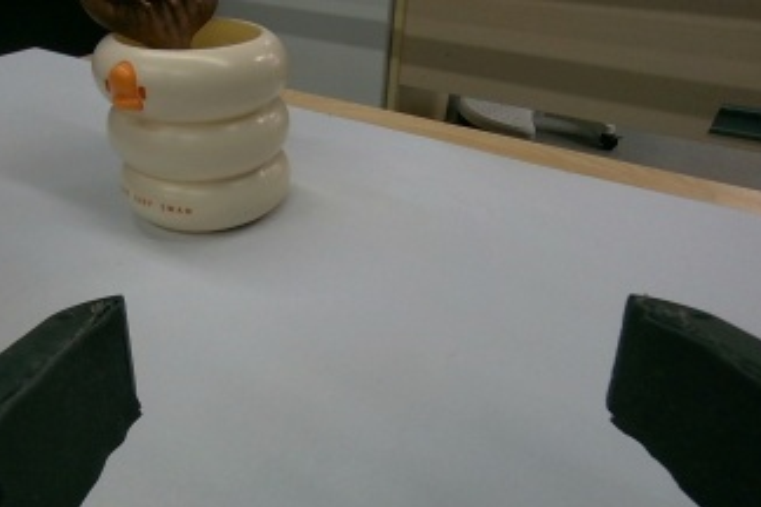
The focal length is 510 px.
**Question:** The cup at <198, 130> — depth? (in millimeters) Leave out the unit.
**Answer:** 257

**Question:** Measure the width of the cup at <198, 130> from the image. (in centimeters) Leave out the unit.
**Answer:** 9.5

